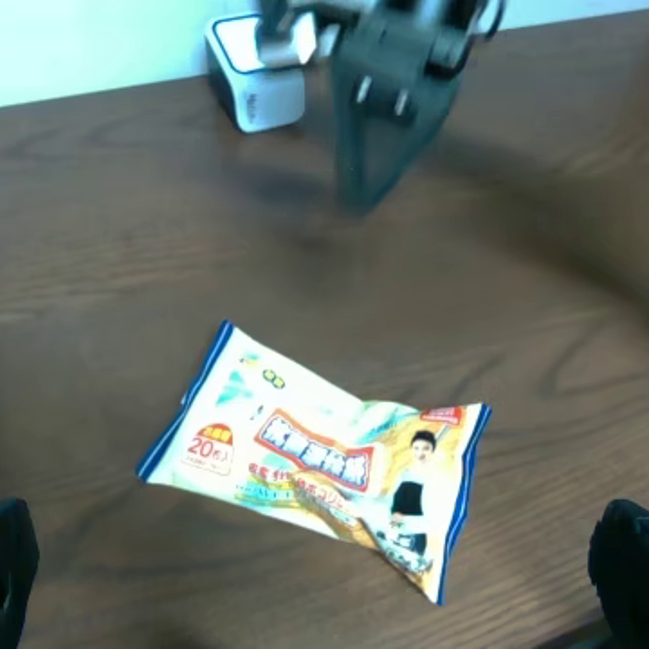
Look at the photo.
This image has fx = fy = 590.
<question>quick check: the yellow snack bag at <347, 466> left or right of the tool tip</question>
<answer>Going by the photo, right.</answer>
<question>Along the approach direction, how far must the gripper still advance to reach the yellow snack bag at <347, 466>? Give it in cm.</question>
<answer>Approximately 25.7 cm.</answer>
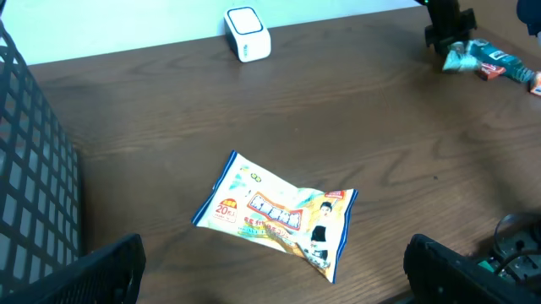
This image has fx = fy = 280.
<question>quick check: the yellow snack bag at <290, 218> left or right of the tool tip</question>
<answer>Going by the photo, right.</answer>
<question>Along the approach direction, how far must the gripper still advance to reach the yellow snack bag at <290, 218>? Give it in cm.</question>
<answer>Approximately 25.7 cm.</answer>
